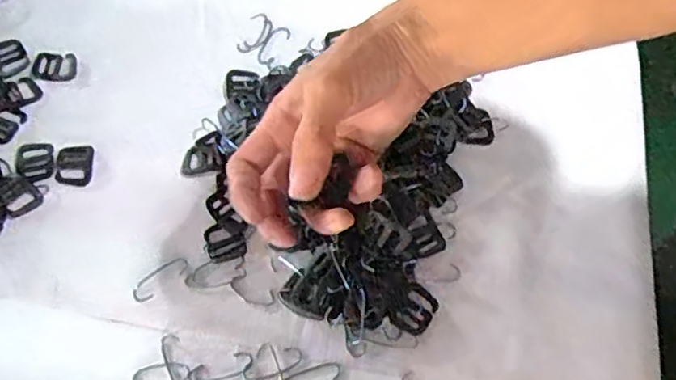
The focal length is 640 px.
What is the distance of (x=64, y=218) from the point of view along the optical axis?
0.436 m

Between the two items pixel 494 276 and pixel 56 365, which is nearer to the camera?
pixel 56 365

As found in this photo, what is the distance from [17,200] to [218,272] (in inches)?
5.90

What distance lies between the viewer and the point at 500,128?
0.478 m

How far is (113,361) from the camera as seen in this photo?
39.0 cm

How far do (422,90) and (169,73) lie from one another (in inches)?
9.60

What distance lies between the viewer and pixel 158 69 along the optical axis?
512mm

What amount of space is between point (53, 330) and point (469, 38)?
30.5cm

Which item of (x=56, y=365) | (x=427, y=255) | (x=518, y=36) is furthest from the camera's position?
(x=427, y=255)

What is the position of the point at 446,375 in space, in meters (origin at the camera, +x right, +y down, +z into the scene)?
(0.068, 0.115, 0.396)

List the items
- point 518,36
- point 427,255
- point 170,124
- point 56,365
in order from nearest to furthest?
point 518,36, point 56,365, point 427,255, point 170,124

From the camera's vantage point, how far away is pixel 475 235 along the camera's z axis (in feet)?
1.462

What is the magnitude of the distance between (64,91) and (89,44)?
50mm

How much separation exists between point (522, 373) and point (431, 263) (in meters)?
0.090

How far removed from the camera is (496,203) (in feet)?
1.499

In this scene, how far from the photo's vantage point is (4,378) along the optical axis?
0.382 meters

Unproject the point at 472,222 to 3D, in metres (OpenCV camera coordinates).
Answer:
(0.095, 0.023, 0.448)

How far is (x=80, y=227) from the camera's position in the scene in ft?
1.417

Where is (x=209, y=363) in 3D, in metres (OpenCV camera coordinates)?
(-0.079, 0.107, 0.392)

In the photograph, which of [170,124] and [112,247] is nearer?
[112,247]

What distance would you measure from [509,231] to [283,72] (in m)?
0.212

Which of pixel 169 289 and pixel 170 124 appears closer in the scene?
pixel 169 289

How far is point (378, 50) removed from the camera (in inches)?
12.66
